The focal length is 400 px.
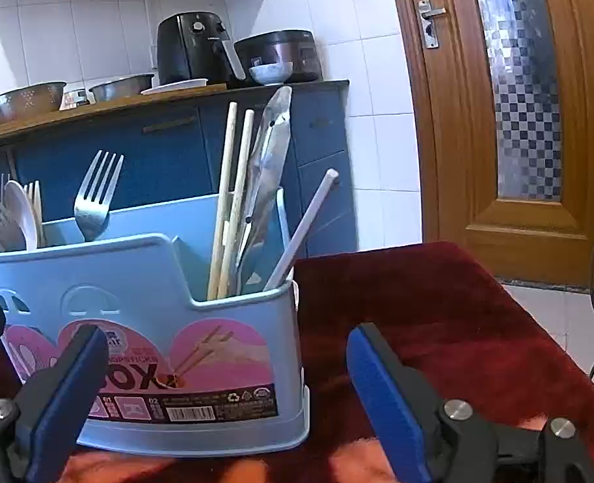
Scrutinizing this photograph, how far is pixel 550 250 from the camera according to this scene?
1.276m

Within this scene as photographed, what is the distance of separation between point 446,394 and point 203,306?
17.1cm

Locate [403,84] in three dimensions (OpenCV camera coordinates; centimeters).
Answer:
(41.9, -57.7, 138.7)

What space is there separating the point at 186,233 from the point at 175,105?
0.721m

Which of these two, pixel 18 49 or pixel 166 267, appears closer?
pixel 166 267

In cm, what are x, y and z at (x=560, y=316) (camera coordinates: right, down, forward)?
(93.1, 26.2, 115.5)

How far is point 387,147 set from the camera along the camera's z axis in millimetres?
1521

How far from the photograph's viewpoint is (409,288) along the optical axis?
38.5 cm

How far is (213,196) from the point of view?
0.225 m

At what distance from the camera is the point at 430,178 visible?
1464 millimetres

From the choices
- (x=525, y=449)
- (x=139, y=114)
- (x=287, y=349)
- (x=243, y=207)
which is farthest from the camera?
(x=139, y=114)

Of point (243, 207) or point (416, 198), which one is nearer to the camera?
point (243, 207)

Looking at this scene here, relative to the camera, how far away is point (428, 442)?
0.072 meters

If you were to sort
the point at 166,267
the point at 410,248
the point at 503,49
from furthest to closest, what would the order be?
the point at 503,49 → the point at 410,248 → the point at 166,267

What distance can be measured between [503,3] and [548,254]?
892 millimetres

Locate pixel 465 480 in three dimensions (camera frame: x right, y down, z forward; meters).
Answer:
(0.033, 0.043, 0.060)

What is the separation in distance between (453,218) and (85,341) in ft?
5.026

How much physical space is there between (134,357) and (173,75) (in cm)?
118.9

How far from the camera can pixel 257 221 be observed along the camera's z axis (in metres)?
0.217

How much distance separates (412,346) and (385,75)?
1.343 m

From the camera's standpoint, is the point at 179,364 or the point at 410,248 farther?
the point at 410,248

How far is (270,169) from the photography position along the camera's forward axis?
21.4 centimetres

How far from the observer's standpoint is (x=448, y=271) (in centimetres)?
40.3
